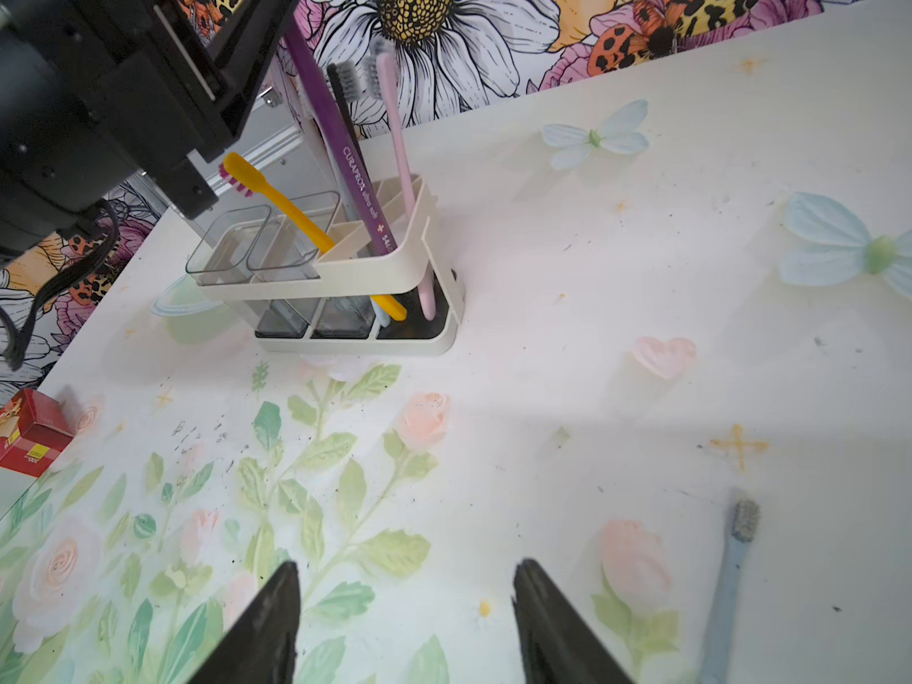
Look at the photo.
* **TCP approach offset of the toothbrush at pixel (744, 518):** 8.9 centimeters.
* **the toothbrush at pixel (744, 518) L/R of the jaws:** Right.
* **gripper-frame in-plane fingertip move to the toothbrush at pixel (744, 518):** Right: 18.4 centimeters and down: 7.9 centimeters.
